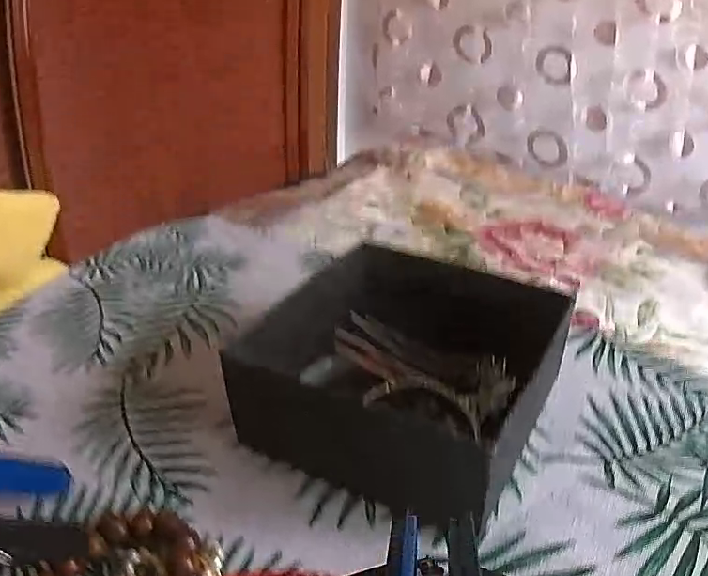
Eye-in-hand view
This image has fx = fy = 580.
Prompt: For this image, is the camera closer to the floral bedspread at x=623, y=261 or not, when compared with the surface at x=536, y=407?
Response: No

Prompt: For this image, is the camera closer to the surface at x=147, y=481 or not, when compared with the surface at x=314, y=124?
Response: Yes

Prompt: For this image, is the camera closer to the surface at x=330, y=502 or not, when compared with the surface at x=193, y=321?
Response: Yes

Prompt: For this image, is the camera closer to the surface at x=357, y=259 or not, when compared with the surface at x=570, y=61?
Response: Yes

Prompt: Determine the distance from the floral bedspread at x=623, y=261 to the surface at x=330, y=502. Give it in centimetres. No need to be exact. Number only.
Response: 102

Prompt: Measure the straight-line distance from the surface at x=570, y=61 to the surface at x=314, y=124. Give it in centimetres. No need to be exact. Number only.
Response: 99

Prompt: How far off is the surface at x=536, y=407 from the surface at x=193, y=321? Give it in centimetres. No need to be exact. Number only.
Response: 23

